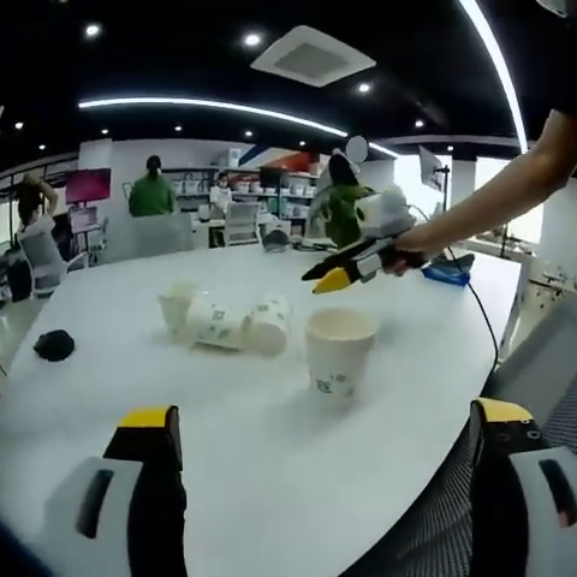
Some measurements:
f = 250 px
Teleop here, how wide is the upright cup located at <337, 351> so I can set the jaws? Use centimeters. Just the number.
Answer:
6.0
Of the white bench located at <295, 481> and the toppled cups located at <221, 321>, which has the smaller depth?
Answer:
white bench
What distance separates the upright cup located at <337, 351> from the white bench located at <295, 481>? Use centimeters. Just the number.
Answer:
12.5
Need depth of the upright cup located at <337, 351> from the camera. Use centimeters. Just the number.
Answer:
22.4
How long does the upright cup located at <337, 351> measure from end to end? Use centimeters. Just the number.
Answer:
9.3
